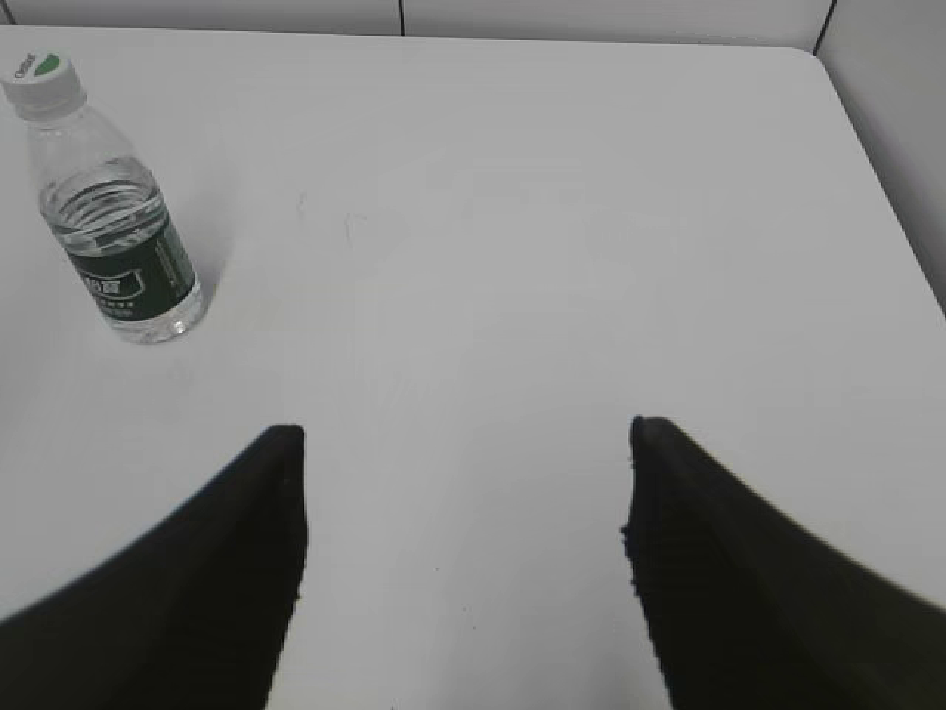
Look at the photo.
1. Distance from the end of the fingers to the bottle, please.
about 32.7 cm
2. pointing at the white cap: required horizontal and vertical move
left 19.2 cm, up 3.4 cm
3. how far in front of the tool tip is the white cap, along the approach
about 26.1 cm
